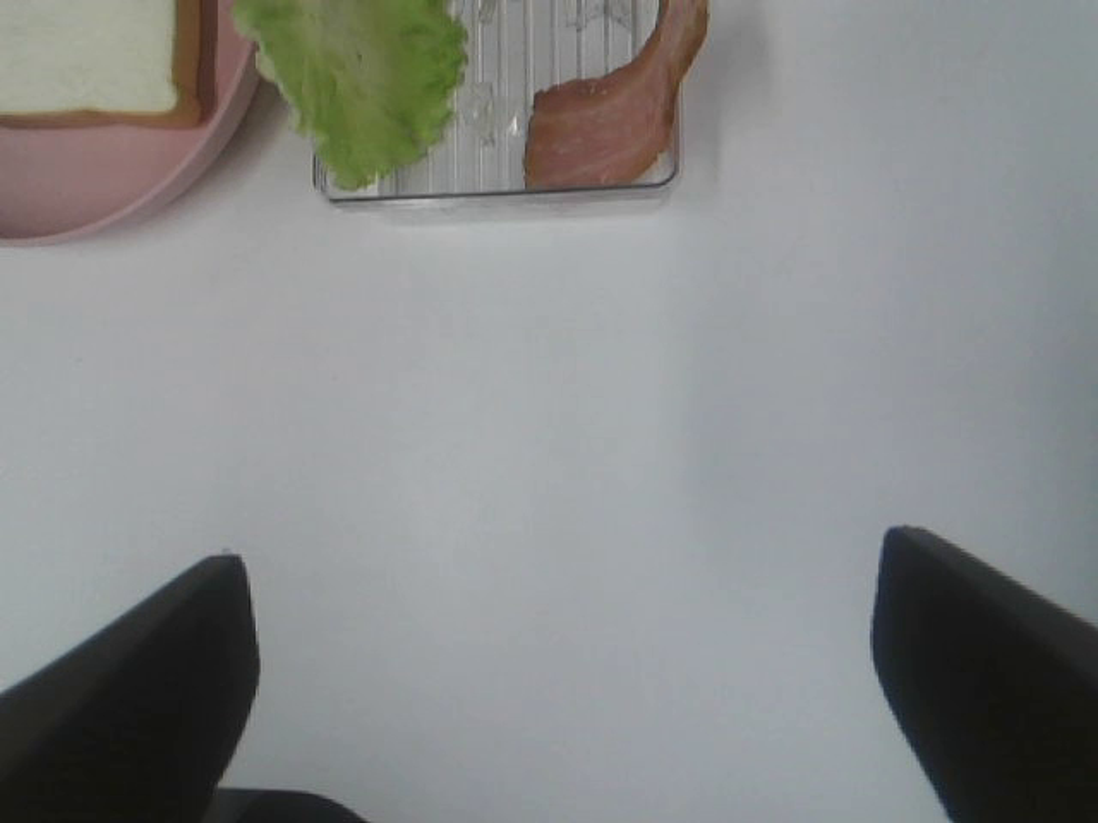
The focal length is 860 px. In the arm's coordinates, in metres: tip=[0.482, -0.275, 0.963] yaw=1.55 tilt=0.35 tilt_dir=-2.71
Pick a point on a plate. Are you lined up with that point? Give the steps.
Plate: pixel (71, 180)
Going straight down, the gripper lands at: (624, 429)
Gap right in the image ≈ -0.237 m
Gap up in the image ≈ 0.102 m
Image right, in the arm's axes = (cos(yaw), sin(yaw)) = (cos(1.55), sin(1.55)) = (0.021, 1.000)
Image up, in the arm's axes = (-sin(yaw), cos(yaw)) = (-1.000, 0.021)
Move = gap right * image right + gap up * image up = -0.237 * (0.021, 1.000) + 0.102 * (-1.000, 0.021) = (-0.107, -0.235) m
Goal = tip + move = (0.482, -0.275) + (-0.107, -0.235) = (0.375, -0.510) m
Distance to move = sqrt((-0.107)^2 + (-0.235)^2) = 0.258 m
Lined up (within 0.02 m)? 0.258 >= 0.02, so no
